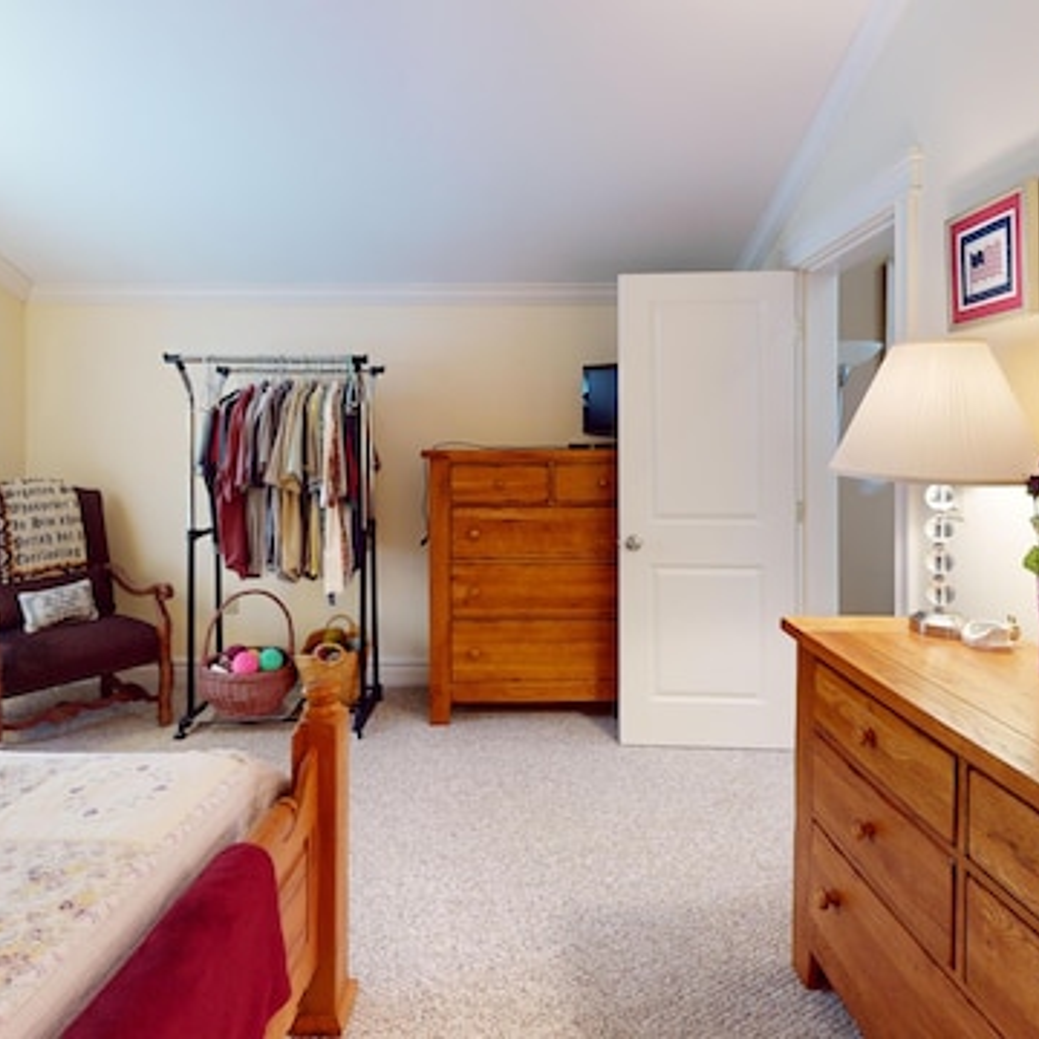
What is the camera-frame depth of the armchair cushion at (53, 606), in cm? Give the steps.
Edge pixels: (21, 614), (94, 598)
Physical span across the view ~ 30.6 cm
Apparent span = sqrt((94 - 21)**2 + (614 - 598)**2) = 75 px
Focal length ~ 790 px
Depth = focal length * physical span / apparent span = 790 * 30.6 / 75 = 322.3 cm
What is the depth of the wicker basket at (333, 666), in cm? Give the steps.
Edge pixels: (342, 614), (342, 704)
Physical span across the view ~ 38.6 cm
Apparent span = 704 - 614 = 90 px
Depth = focal length * physical span / apparent span = 790 * 38.6 / 90 = 338.8 cm
